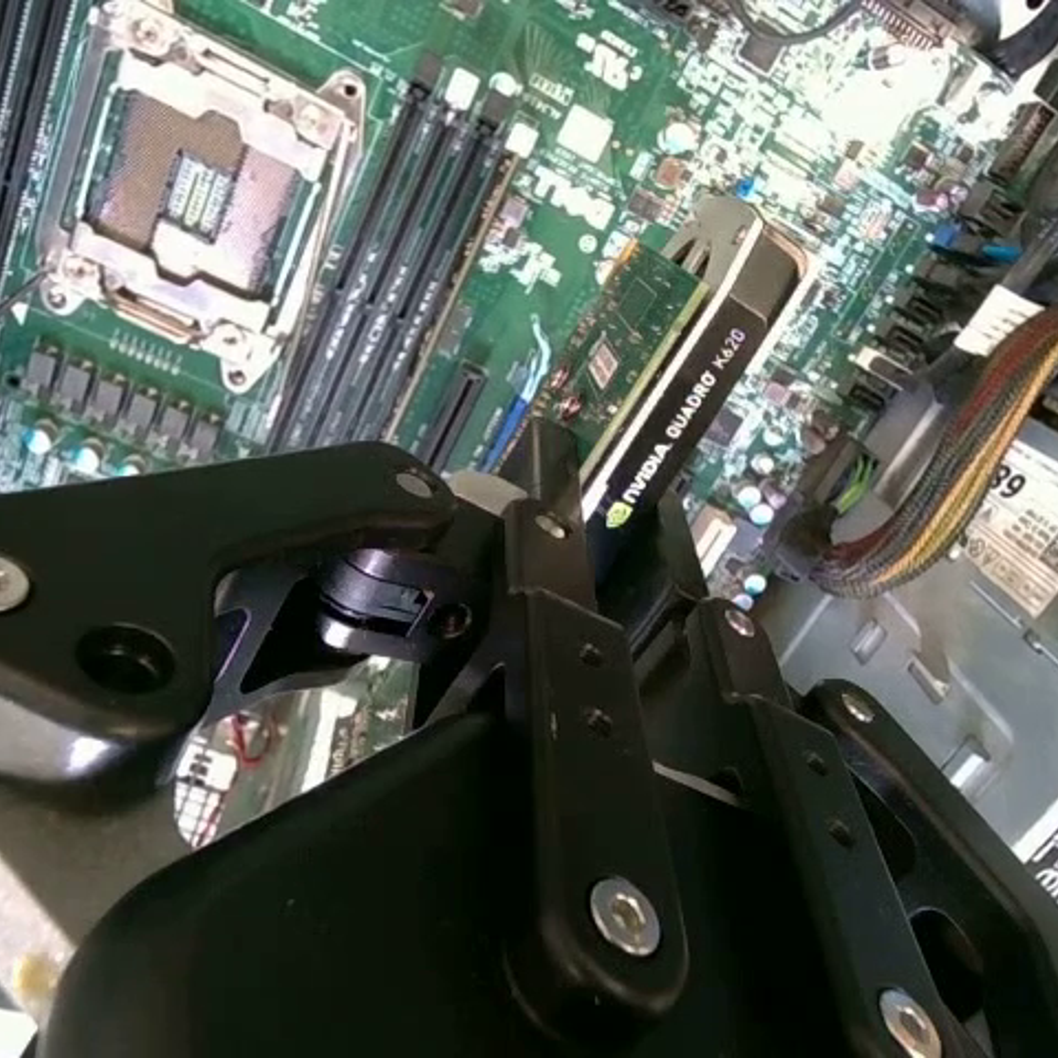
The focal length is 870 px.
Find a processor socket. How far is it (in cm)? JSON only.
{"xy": [210, 170], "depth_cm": 25.2}
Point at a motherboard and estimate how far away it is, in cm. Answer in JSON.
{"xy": [175, 232], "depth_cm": 25.7}
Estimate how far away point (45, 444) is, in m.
0.276
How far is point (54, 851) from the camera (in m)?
0.060
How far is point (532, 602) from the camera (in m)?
0.099
